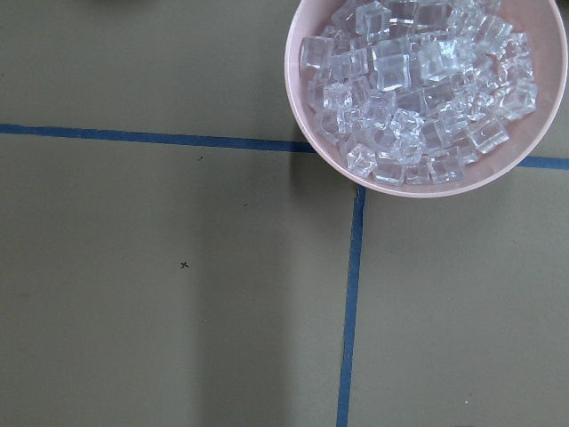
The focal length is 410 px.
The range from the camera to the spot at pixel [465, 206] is 39 cm.
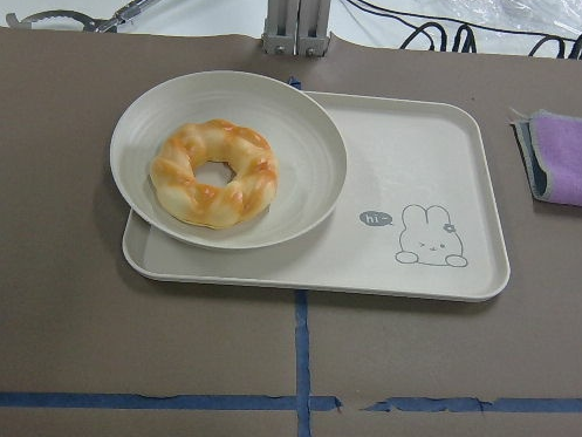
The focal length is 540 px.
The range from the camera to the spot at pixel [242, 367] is 38 cm.
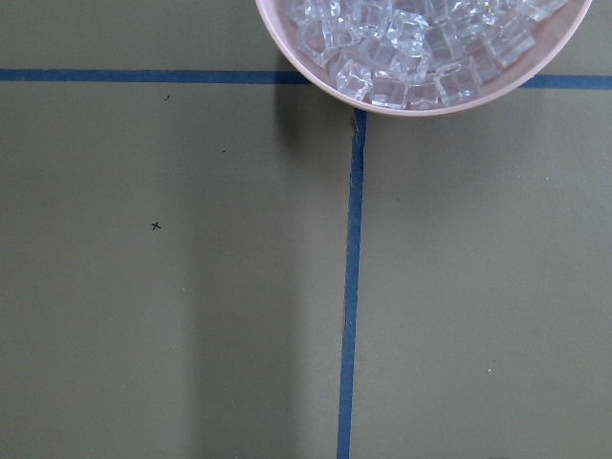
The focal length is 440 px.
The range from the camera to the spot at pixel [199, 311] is 38 cm.
